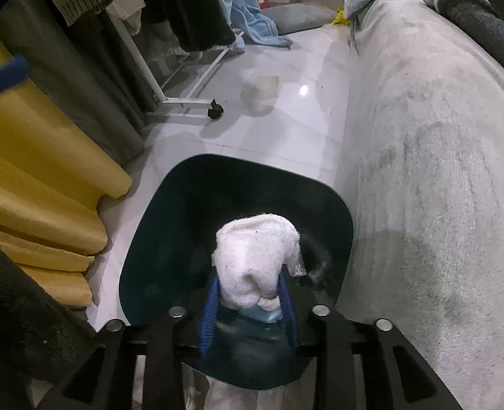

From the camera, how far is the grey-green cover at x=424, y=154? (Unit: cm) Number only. 10.0
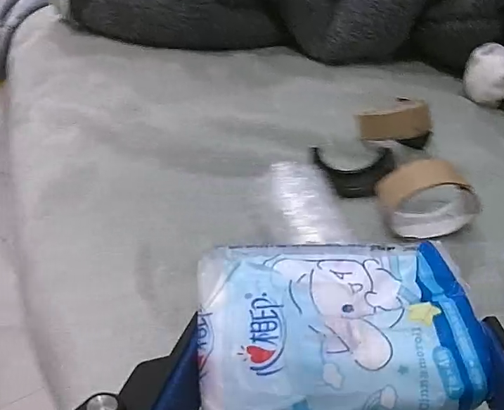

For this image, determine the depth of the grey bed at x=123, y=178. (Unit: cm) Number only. 26.6
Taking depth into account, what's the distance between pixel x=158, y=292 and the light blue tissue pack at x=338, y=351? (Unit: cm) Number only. 12.5
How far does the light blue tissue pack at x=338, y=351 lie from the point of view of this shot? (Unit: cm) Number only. 9.6
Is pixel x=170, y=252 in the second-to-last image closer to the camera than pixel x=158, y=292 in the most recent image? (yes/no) no
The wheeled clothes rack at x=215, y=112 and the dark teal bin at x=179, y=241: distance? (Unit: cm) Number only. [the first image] 47.5
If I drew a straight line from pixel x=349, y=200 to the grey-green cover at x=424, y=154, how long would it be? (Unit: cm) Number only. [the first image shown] 12.5
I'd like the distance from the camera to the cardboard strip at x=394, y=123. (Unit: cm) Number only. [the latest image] 26.4
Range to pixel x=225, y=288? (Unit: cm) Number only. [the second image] 10.9
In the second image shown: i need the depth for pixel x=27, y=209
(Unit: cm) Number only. 27.8
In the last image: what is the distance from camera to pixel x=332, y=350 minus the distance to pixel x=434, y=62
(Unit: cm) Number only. -32.5
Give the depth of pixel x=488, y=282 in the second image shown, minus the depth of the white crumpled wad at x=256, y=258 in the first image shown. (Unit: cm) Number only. 9.9
